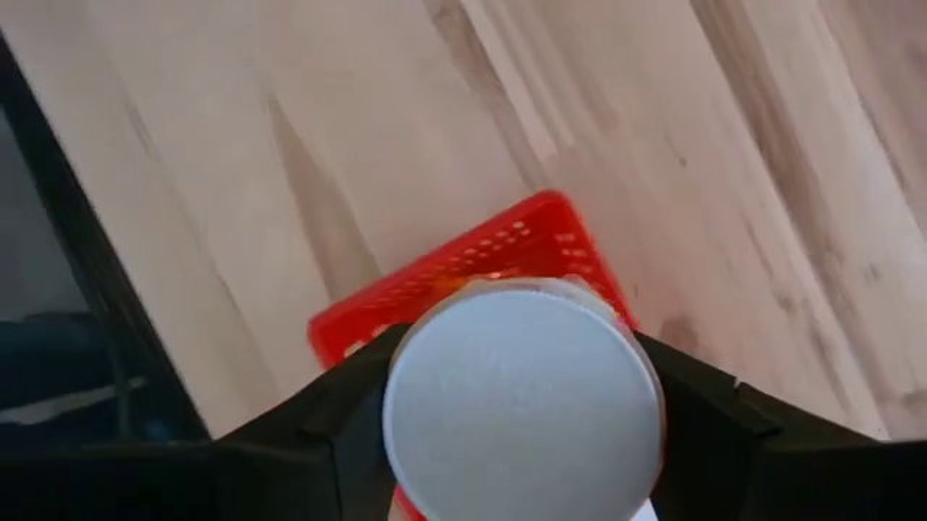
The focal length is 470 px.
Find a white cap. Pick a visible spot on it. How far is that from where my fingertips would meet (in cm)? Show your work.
Where the fingertips would meet: pixel (514, 342), depth ≈ 10.9 cm
White cap: pixel (523, 404), depth ≈ 7.4 cm
Forward = object depth − fingertip depth = 7.4 − 10.9 = -3.5 cm
Right of the fingertips ≈ -0.2 cm
Down from the fingertips ≈ 0.4 cm
Straight-line distance = √(forward² + right² + down²) = √((-3.5)² + (-0.2)² + 0.4²) = 3.5 cm
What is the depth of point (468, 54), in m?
0.220
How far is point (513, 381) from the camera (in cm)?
7.4
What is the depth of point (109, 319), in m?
0.263
